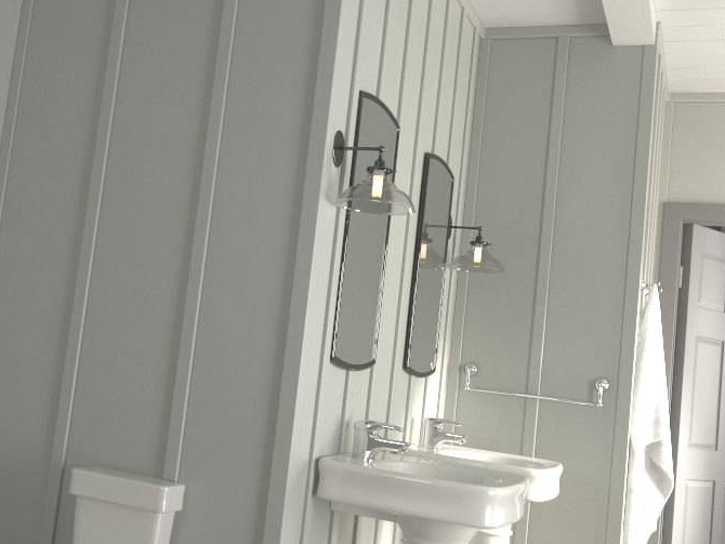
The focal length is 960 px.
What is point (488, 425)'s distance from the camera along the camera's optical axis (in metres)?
4.26

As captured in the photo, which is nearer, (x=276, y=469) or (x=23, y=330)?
(x=276, y=469)

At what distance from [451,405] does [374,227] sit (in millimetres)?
1400

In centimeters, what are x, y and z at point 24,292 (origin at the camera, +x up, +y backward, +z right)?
(-7, -301, -110)

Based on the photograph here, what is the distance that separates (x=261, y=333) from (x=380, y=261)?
2.17 feet

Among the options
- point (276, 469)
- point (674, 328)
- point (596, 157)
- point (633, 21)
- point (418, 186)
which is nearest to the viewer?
point (276, 469)

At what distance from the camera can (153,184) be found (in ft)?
9.53

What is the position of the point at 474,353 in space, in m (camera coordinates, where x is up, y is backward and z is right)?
(-0.36, -4.32, 0.49)

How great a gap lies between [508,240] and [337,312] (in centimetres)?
164

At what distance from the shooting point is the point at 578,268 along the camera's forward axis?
423 cm

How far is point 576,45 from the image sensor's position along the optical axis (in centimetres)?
435

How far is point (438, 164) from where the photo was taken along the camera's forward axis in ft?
12.7

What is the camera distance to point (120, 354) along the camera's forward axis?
2867 mm

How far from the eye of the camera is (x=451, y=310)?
4260 millimetres

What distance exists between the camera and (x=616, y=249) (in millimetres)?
4190

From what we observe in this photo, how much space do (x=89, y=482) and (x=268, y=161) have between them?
42.0 inches

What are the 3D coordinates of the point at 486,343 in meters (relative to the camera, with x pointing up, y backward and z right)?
(-0.31, -4.31, 0.54)

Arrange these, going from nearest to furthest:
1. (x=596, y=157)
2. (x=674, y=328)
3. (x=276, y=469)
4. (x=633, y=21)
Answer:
(x=276, y=469), (x=633, y=21), (x=596, y=157), (x=674, y=328)

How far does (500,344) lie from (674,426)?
4.28 ft

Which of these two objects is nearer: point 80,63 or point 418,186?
point 80,63

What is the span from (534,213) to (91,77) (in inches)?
83.0

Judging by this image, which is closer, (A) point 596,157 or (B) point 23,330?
(B) point 23,330

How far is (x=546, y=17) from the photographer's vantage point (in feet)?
14.1
